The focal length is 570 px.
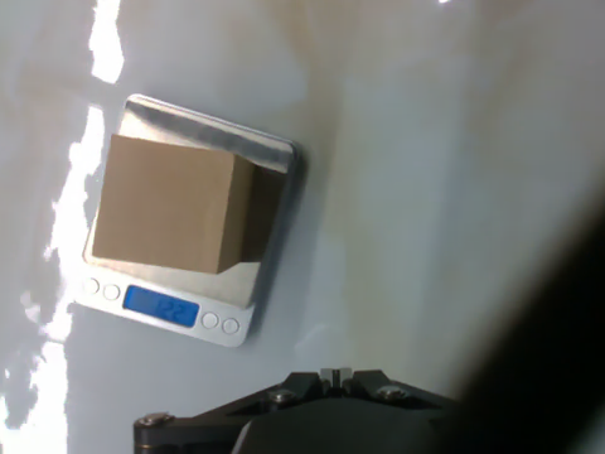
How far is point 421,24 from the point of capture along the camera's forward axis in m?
0.340

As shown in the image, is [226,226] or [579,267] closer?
[226,226]

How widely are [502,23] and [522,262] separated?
0.145 metres

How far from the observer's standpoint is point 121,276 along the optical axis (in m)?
0.349

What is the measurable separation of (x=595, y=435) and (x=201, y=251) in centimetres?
26.3

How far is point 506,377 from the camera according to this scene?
342mm

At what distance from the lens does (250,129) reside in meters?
0.350

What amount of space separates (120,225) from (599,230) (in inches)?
10.70

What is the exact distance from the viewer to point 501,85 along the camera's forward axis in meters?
0.337

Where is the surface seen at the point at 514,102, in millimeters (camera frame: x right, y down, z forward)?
(129, -75, 336)

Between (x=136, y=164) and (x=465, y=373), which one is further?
(x=465, y=373)

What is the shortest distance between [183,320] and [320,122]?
14.4 cm

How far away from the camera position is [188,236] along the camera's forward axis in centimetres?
27.3

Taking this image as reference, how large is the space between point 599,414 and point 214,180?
269 mm

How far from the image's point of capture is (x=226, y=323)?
0.344 m

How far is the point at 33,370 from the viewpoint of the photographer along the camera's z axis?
14.37 inches

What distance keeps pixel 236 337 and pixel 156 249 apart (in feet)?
0.306

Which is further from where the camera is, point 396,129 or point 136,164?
point 396,129

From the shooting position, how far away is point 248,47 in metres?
0.348

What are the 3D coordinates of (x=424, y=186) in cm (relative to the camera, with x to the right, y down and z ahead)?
(7.4, -2.5, 34.3)

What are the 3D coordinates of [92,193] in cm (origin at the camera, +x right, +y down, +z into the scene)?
(-12.7, -2.0, 35.9)
